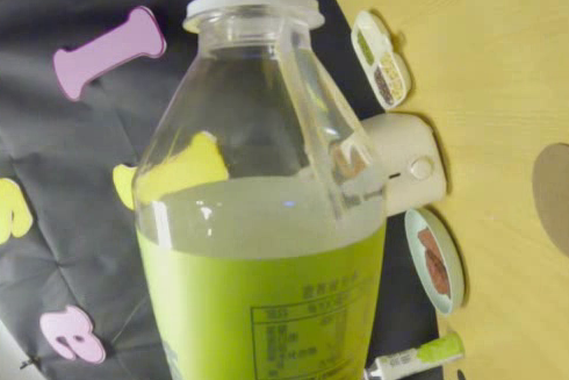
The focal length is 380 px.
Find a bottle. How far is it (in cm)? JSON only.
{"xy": [258, 184], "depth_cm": 7.3}
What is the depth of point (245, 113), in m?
0.074
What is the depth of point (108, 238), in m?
0.893
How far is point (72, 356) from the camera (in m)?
1.056
